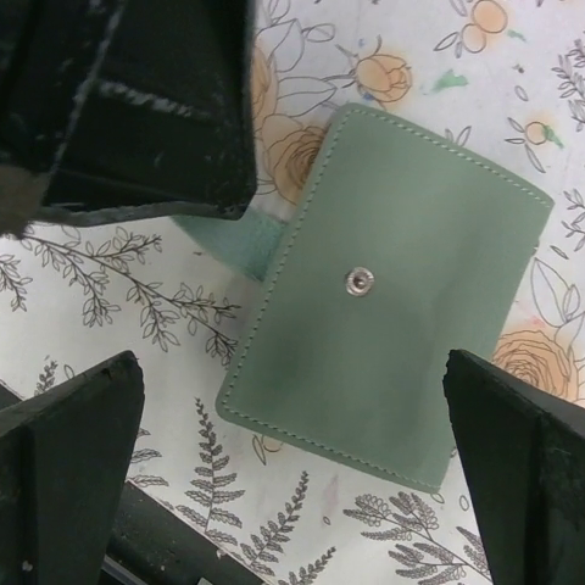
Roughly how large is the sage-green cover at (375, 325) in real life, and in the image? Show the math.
Physical size ≈ 10.4 cm
Edge pixels: (323, 455), (449, 141)
Size in the image = sqrt((449 - 323)^2 + (455 - 141)^2) = 338 px
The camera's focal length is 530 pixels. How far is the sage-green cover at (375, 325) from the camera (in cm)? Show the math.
Depth = focal length * physical size / size in the image = 530 * 10.4 / 338 = 16.3 cm
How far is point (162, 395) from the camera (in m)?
0.17
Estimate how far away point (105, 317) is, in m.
0.17
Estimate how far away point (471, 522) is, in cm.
18.4
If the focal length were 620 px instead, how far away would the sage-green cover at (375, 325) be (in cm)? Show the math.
Depth = focal length * physical size / size in the image = 620 * 10.4 / 338 = 19.1 cm
